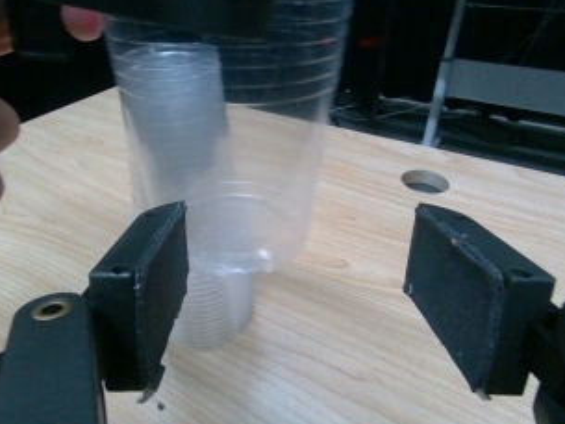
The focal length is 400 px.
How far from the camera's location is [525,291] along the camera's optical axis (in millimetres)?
69

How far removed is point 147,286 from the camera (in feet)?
0.225

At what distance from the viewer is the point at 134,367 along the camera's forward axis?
0.226 feet

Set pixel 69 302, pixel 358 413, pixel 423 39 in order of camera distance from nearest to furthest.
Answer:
pixel 69 302, pixel 358 413, pixel 423 39

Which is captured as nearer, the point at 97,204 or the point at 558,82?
the point at 97,204

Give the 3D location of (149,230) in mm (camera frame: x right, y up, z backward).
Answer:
(-28, -4, -82)

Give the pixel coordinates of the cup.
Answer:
[238,132]

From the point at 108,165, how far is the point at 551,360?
1.588ft

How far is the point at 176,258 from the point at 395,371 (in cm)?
21.7

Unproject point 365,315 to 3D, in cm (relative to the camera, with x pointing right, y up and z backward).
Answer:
(6.0, -7.5, -29.6)

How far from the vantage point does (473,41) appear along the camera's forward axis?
5.684 ft

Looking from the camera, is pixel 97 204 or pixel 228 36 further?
pixel 97 204

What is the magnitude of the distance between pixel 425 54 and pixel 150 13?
2.259m

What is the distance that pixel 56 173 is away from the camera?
0.456 metres

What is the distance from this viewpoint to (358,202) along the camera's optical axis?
16.35 inches

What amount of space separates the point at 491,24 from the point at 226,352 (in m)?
1.866

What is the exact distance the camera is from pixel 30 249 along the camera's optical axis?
34.8 cm

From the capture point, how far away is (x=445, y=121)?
2054 millimetres
